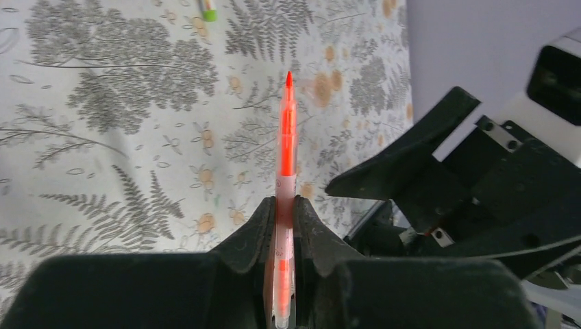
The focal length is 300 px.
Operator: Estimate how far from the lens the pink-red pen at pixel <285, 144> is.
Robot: 13.1 centimetres
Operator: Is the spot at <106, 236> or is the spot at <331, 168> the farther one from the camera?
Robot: The spot at <331, 168>
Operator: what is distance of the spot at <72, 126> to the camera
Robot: 18.7 centimetres
